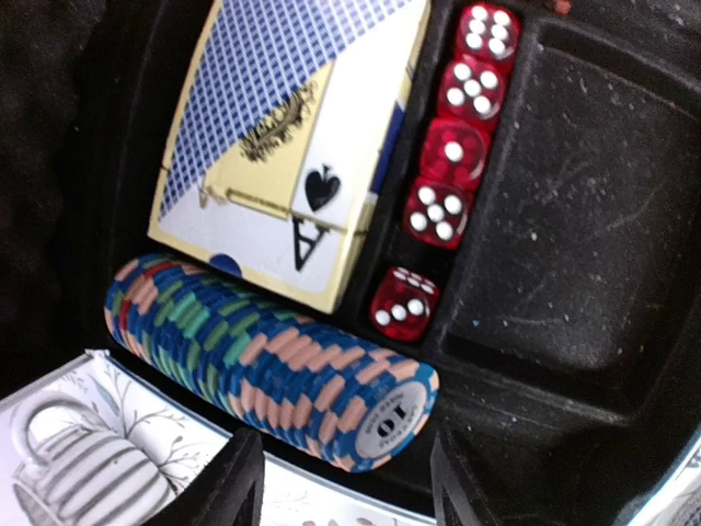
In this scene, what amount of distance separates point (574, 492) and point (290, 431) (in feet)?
0.338

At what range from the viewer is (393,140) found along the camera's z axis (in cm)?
9.4

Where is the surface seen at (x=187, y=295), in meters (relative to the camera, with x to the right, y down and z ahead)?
(-0.047, 0.011, 0.103)

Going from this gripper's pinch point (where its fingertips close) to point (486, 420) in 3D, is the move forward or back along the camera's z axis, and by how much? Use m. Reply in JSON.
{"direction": "forward", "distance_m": 0.018}

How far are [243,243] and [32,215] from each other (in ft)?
0.253

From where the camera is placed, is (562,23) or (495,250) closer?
(562,23)

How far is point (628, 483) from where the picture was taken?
7.6cm

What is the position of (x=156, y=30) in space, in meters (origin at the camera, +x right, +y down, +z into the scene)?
(-0.058, -0.069, 0.088)

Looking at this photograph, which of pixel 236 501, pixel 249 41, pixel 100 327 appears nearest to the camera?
pixel 236 501

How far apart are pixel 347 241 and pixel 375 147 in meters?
0.024

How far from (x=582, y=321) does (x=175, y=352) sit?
0.401 feet

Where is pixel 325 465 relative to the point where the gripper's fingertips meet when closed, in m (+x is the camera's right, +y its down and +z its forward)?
(-0.007, 0.014, 0.012)

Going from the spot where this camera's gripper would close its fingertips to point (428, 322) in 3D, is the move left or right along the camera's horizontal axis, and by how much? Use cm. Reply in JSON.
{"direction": "right", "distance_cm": 2.2}

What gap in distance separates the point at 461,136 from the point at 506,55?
2.5 centimetres

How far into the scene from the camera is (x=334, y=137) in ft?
0.287

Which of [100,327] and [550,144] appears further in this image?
[100,327]

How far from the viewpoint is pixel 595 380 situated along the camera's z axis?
0.098 m

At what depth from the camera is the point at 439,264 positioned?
107 mm

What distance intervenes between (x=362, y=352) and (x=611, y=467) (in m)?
0.093

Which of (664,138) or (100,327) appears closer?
(664,138)

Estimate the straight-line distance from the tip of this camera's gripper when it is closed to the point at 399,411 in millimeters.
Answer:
17

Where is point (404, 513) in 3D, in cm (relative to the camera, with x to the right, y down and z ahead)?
(1.8, 7.9, 9.7)

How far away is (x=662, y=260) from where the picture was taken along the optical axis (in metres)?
0.086

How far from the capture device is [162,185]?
0.103 m

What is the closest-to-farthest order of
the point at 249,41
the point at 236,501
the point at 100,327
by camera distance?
1. the point at 236,501
2. the point at 249,41
3. the point at 100,327

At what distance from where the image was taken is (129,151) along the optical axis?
9.9 centimetres

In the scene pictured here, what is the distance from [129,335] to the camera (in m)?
0.105
